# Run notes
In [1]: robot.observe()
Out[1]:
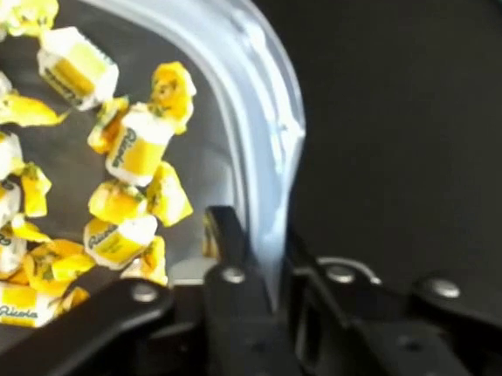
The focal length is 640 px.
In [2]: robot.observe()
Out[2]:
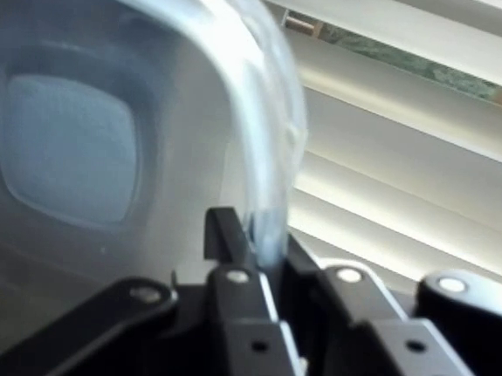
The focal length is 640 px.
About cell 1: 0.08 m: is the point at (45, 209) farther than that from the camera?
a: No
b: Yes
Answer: b: Yes
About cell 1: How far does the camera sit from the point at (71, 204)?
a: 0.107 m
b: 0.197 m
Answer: b: 0.197 m
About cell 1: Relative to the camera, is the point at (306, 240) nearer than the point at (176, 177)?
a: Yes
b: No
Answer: b: No
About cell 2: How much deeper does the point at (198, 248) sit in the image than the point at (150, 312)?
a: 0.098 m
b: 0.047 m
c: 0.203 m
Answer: a: 0.098 m
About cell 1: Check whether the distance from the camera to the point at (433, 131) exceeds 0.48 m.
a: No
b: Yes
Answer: a: No
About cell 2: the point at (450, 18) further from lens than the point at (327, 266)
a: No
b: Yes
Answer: b: Yes
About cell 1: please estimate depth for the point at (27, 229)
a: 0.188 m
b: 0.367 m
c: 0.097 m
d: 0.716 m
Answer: a: 0.188 m
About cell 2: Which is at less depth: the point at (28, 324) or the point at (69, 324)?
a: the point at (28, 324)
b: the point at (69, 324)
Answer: b: the point at (69, 324)
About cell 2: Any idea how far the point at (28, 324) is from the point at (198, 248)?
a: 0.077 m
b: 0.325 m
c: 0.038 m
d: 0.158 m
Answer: a: 0.077 m
